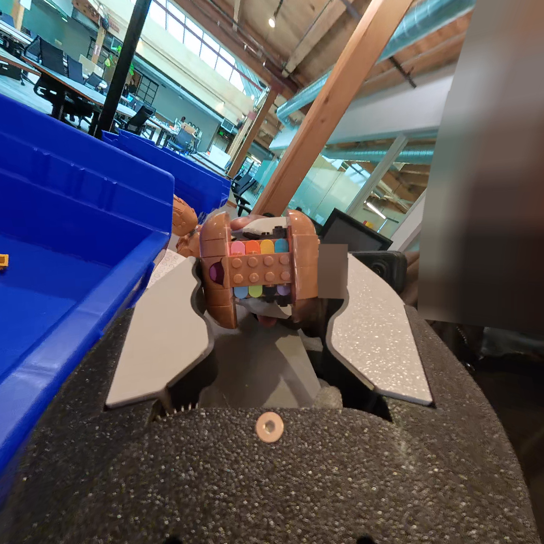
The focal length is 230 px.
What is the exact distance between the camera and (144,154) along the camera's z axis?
1.946 ft

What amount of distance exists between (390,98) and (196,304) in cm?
443.9

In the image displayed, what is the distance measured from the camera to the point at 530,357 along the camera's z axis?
23.8cm

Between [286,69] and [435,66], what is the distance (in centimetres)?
317.2

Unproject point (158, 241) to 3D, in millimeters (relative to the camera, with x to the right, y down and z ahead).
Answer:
(-98, -26, 196)

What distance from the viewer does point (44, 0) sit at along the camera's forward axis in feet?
14.094

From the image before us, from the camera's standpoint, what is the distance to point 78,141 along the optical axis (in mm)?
177

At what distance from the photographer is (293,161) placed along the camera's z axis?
156.4 centimetres

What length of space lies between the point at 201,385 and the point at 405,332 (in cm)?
6.9

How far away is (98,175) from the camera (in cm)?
18.8

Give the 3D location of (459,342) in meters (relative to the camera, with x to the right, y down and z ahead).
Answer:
(0.242, 0.091, 0.295)

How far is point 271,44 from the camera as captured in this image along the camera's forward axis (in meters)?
4.866

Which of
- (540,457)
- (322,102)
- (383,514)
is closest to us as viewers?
(383,514)

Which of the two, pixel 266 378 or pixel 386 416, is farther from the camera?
pixel 266 378

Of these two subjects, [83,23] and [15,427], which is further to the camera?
[83,23]

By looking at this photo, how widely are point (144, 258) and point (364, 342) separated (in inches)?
6.02

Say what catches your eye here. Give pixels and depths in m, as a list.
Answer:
- brown brick model [259,267]: 0.117 m
- blue bin [73,265]: 0.196 m

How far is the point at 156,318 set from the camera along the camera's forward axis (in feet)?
0.271
